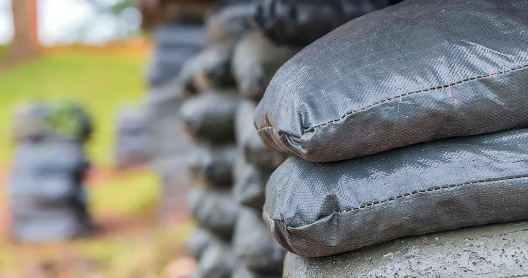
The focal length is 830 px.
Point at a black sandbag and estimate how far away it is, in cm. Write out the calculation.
Pixel: (257, 63)
Edges: (241, 93), (269, 41)
Span in pixels = √((269 - 241)² + (93 - 41)²) = 59 px
True span ≈ 15.6 cm
Depth = focal length · true span / span in pixels = 830 · 15.6 / 59 = 219.5 cm
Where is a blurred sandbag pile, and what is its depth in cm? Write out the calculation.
Pixel: (169, 106)
Edges: (164, 220), (177, 18)
Span in pixels = √((177 - 164)² + (220 - 18)²) = 202 px
True span ≈ 110.2 cm
Depth = focal length · true span / span in pixels = 830 · 110.2 / 202 = 452.8 cm
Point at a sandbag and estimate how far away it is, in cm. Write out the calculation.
Pixel: (254, 140)
Edges: (237, 107), (270, 169)
Span in pixels = √((270 - 237)² + (169 - 107)²) = 70 px
True span ≈ 17.9 cm
Depth = focal length · true span / span in pixels = 830 · 17.9 / 70 = 212.2 cm
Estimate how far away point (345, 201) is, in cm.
158.9
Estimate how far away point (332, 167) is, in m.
1.627
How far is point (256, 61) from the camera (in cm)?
214.9
